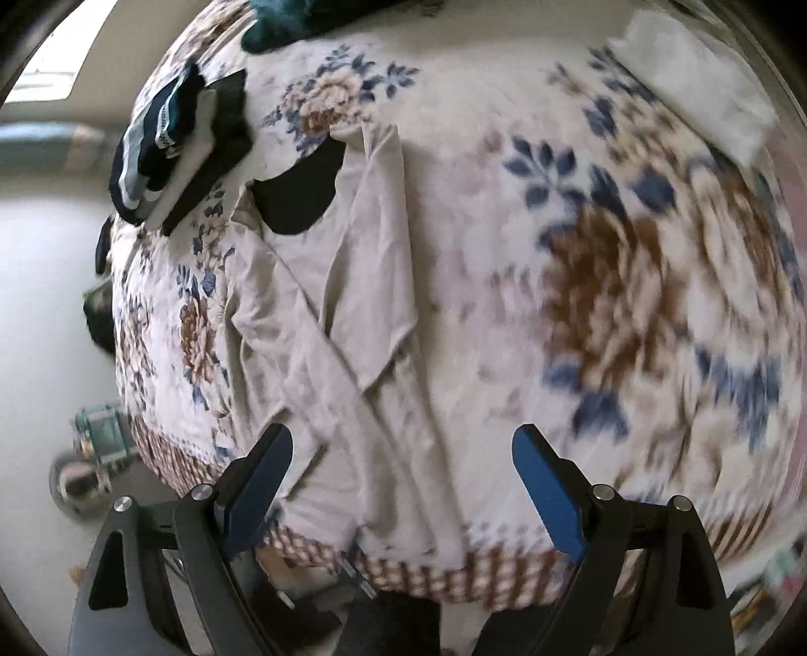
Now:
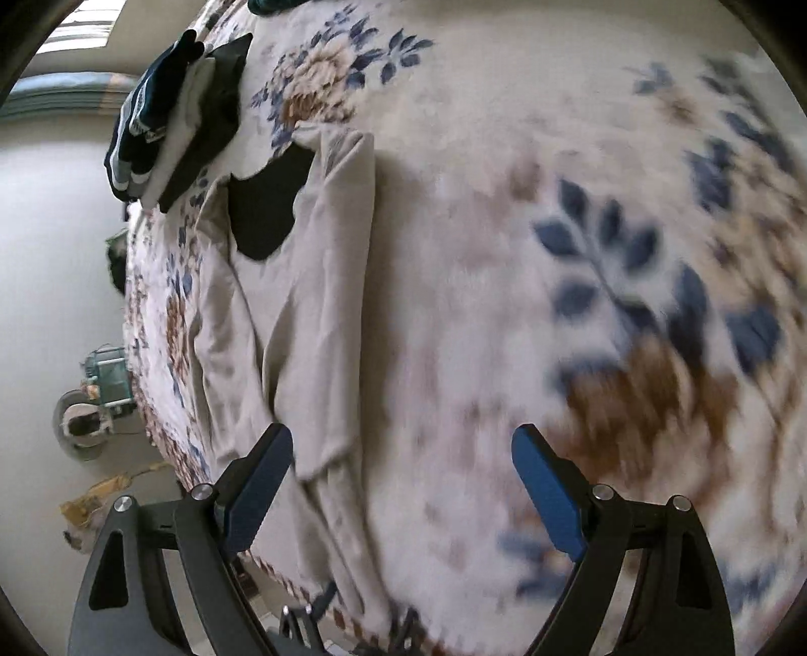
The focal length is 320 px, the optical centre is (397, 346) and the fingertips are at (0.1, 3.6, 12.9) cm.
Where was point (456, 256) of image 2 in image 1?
[462, 189]
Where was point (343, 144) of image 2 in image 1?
[381, 130]
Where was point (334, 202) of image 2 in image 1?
[382, 163]
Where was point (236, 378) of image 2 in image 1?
[282, 337]
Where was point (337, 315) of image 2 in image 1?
[393, 233]
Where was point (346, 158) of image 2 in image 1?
[386, 138]
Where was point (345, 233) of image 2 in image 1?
[392, 182]
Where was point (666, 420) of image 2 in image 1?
[617, 248]
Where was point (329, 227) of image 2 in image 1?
[380, 179]
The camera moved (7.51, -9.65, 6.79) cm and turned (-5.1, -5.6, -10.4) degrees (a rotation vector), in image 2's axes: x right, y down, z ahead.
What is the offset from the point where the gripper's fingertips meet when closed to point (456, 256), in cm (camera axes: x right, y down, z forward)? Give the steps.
Match in image 1: (462, 189)
Lens distortion: too large to triangulate
Depth: about 16.3 cm
Right of the camera: about 3.2 cm
Down from the camera: about -4.8 cm
From the fingertips = (right, down, depth) - fingertips = (3.2, -4.8, 16.3) - (0.1, 3.6, 12.9) = (3.1, -8.4, 3.4) cm
If I closed now, would that point be between the fingertips? no
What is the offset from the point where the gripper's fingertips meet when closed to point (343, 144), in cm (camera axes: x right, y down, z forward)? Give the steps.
Match in image 1: (381, 130)
Lens distortion: too large to triangulate
Depth: about 17.2 cm
Right of the camera: about -3.4 cm
Down from the camera: about -12.9 cm
From the fingertips = (right, down, depth) - fingertips = (-3.4, -12.9, 17.2) - (0.1, 3.6, 12.9) = (-3.5, -16.5, 4.3) cm
If I closed now, would that point be between the fingertips? no
